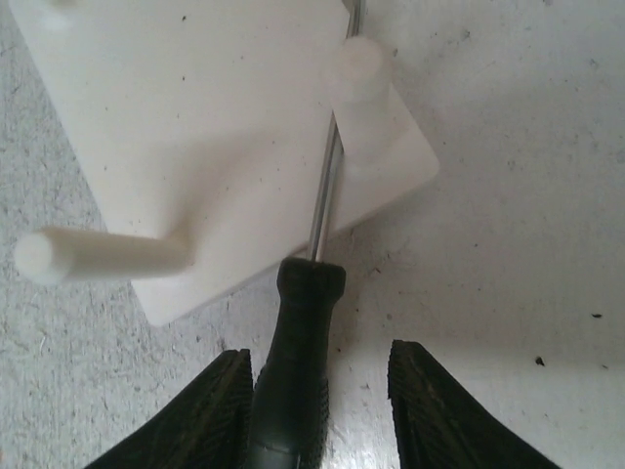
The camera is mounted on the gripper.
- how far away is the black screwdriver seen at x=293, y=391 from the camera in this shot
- 11.9 cm
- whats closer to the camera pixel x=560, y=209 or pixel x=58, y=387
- Pixel x=560, y=209
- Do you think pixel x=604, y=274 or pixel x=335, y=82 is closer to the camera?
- Pixel x=335, y=82
